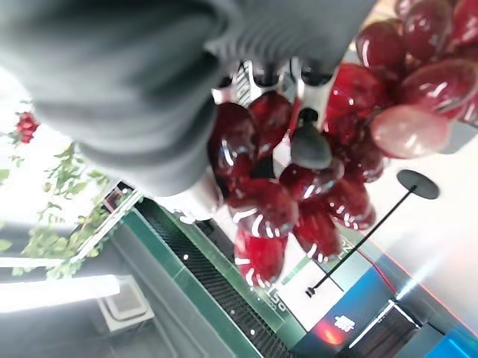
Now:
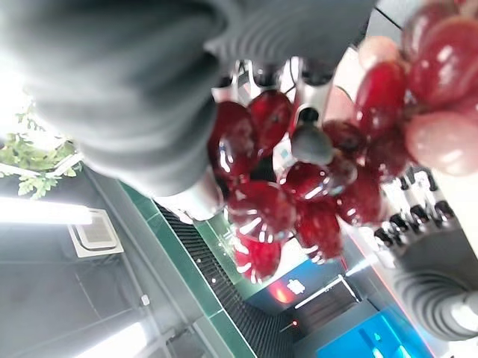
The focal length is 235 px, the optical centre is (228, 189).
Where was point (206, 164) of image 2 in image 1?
on the gripper
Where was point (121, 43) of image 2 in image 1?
on the gripper
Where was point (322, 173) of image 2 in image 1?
moved
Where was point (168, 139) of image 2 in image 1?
on the gripper
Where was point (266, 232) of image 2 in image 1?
moved
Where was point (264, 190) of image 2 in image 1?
moved
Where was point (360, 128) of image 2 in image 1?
moved
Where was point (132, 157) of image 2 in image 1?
on the gripper
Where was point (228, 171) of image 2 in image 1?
moved
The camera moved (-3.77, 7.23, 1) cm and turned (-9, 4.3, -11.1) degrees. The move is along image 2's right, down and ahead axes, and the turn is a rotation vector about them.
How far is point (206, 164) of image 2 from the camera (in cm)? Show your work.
In image 1: it moves with the camera, so can't triangulate
Estimated depth ≈ 8.4 cm
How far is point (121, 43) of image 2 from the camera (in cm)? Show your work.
In image 1: it moves with the camera, so can't triangulate
Estimated depth ≈ 4.4 cm
